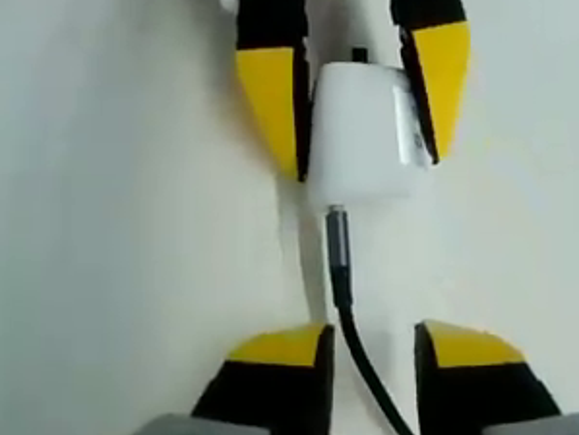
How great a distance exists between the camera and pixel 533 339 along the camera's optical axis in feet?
0.491

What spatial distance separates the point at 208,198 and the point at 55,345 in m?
0.082

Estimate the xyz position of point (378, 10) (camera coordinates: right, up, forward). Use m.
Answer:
(0.045, 0.111, 0.195)

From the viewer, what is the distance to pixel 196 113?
160 mm

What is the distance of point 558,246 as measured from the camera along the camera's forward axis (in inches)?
6.54

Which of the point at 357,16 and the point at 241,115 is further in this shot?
the point at 357,16

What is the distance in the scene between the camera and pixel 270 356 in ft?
0.318

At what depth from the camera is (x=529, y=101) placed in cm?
19.3

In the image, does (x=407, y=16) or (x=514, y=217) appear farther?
(x=514, y=217)

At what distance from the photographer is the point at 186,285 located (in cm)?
14.0

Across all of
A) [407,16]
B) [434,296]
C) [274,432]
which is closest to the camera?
[274,432]

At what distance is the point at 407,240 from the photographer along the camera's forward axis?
15.7 cm

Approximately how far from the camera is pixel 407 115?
12.8 centimetres

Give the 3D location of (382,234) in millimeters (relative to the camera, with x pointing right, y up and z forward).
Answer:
(36, -7, 156)

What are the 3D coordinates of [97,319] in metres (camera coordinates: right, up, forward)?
(-0.068, -0.038, 0.130)

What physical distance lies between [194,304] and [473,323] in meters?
0.106

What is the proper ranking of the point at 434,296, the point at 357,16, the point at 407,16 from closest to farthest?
the point at 407,16 < the point at 434,296 < the point at 357,16

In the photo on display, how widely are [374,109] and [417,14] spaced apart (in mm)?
36

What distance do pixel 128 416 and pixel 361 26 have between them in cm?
20.2

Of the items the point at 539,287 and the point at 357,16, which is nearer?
the point at 539,287

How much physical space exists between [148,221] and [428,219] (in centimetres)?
11.0

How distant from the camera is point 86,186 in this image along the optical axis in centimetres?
14.3

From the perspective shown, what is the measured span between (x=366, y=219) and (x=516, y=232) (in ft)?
0.236
